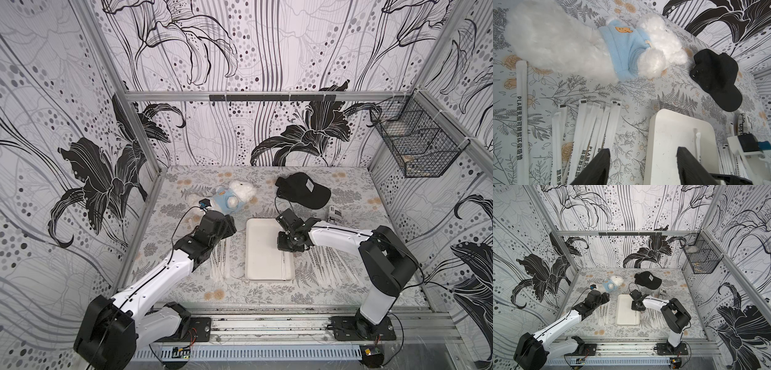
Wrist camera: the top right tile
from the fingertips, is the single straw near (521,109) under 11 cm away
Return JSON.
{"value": false}
